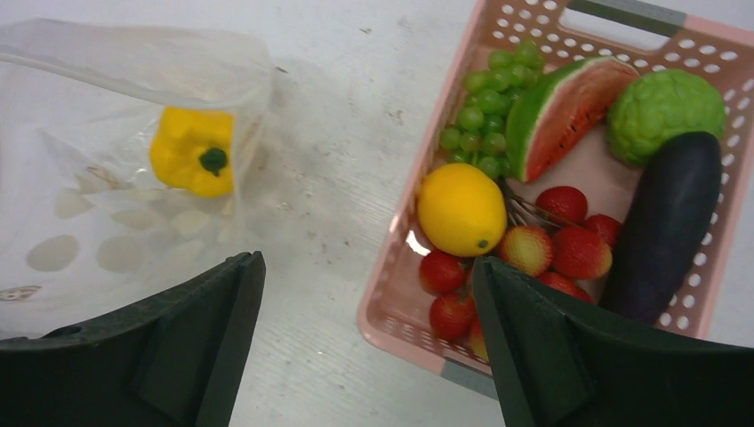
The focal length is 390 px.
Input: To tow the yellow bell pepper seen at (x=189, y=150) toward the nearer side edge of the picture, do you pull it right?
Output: No.
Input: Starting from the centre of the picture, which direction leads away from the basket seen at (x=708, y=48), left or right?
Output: Left.
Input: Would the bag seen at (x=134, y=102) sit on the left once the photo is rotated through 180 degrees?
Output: No.
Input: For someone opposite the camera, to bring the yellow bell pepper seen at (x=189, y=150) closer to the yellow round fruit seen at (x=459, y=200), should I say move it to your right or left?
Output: Left.
